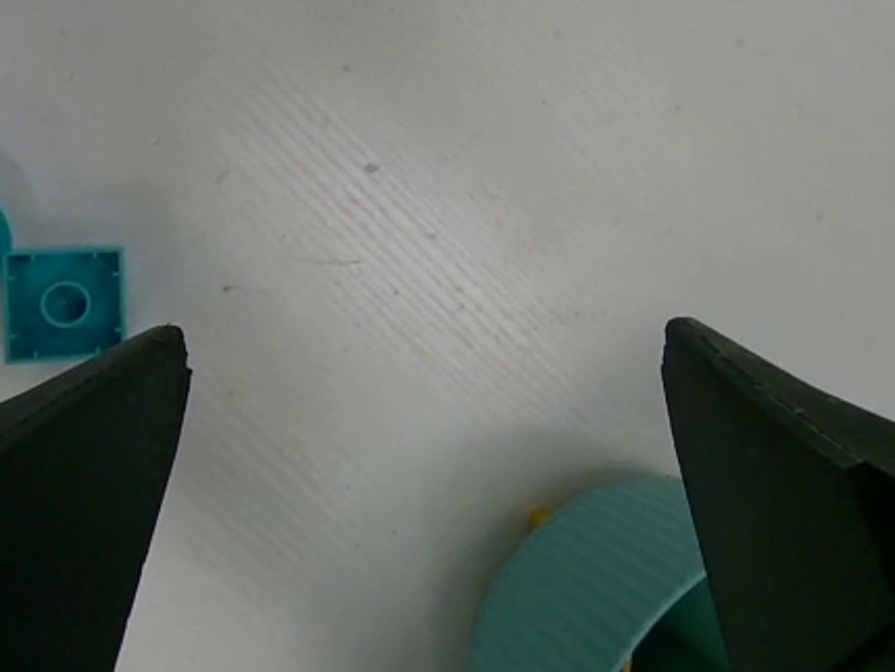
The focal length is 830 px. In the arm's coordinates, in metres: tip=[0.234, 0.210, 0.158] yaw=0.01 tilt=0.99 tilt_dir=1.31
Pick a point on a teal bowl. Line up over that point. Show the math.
Teal bowl: at (599, 583)
Where the gripper would land: (285, 316)
Offset right in the picture ~ 0.079 m
Offset up in the picture ~ -0.077 m
Picture right, in the arm's axes = (cos(yaw), sin(yaw)) = (cos(0.01), sin(0.01)) = (1.000, 0.010)
Picture up, in the arm's axes = (-sin(yaw), cos(yaw)) = (-0.010, 1.000)
Move = offset right * picture right + offset up * picture up = 0.079 * (1.000, 0.010) + (-0.077) * (-0.010, 1.000) = (0.080, -0.076) m
Goal = tip + move = (0.234, 0.210) + (0.080, -0.076) = (0.314, 0.134) m
Length of the move = sqrt(0.080**2 + (-0.076)**2) = 0.110 m
Lined up already (within 0.02 m)? 0.110 >= 0.02, so no
